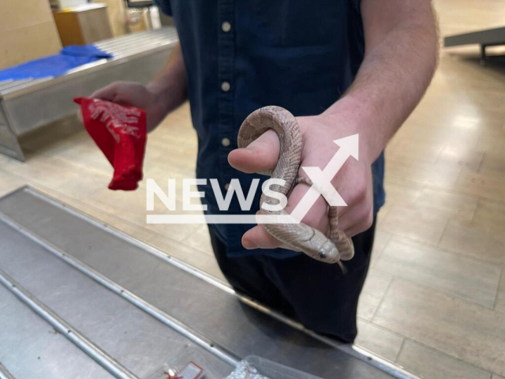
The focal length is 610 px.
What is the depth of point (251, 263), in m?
1.63
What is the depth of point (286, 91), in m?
1.29
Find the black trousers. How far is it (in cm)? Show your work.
Location: (304, 285)
Edges: (222, 269), (357, 296)
Apparent size = √((357 - 222)² + (296 - 269)²) = 138 px
Actual size ≈ 35.0 cm
Depth = focal length × actual size / apparent size = 610 × 35.0 / 138 = 154.7 cm
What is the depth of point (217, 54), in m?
1.33
